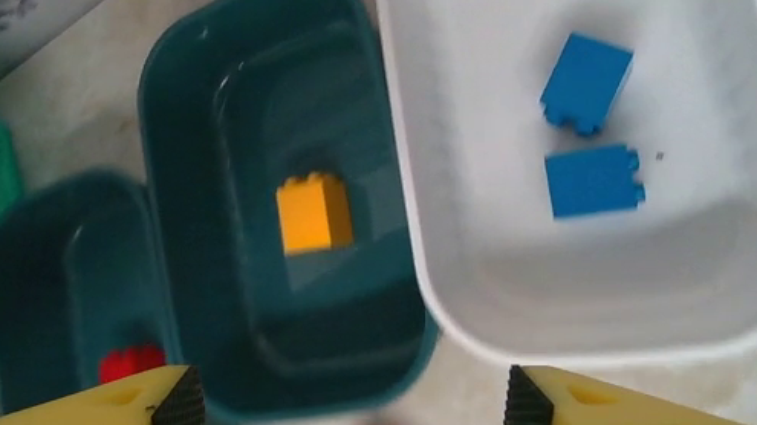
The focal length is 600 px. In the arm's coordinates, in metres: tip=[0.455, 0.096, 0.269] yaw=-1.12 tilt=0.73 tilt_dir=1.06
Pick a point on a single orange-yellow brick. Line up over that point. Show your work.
Single orange-yellow brick: at (314, 213)
Going straight down, the gripper lands at: (572, 288)
Error right in the picture ≈ -0.138 m
Error up in the picture ≈ 0.043 m
Picture right, in the arm's axes = (cos(yaw), sin(yaw)) = (cos(-1.12), sin(-1.12)) = (0.436, -0.900)
Picture up, in the arm's axes = (-sin(yaw), cos(yaw)) = (0.900, 0.436)
Move = error right × picture right + error up × picture up = -0.138 × (0.436, -0.900) + 0.043 × (0.900, 0.436) = (-0.021, 0.143) m
New position = tip + move = (0.455, 0.096) + (-0.021, 0.143) = (0.434, 0.239) m
Distance to move = √((-0.021)² + 0.143²) = 0.145 m
Lined up already (within 0.02 m)? 0.145 ≥ 0.02, so no
